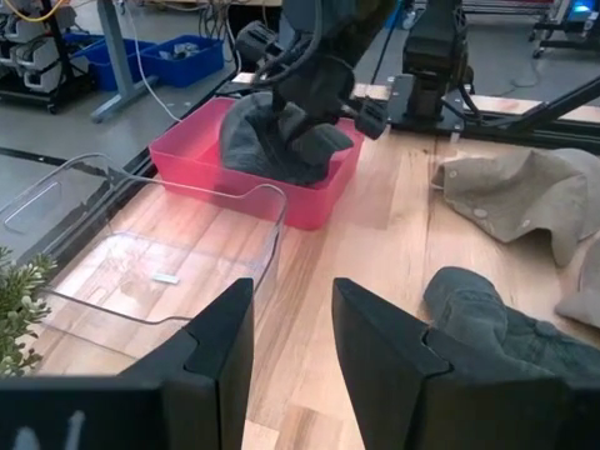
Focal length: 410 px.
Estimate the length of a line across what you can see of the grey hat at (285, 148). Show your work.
Physical size ≈ 15.4 cm
Edge pixels: (225, 118), (327, 169)
Size in the image = √((327 - 225)² + (169 - 118)²) = 114 px
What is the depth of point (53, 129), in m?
2.641
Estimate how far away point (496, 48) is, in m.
3.519
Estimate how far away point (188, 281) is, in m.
0.448
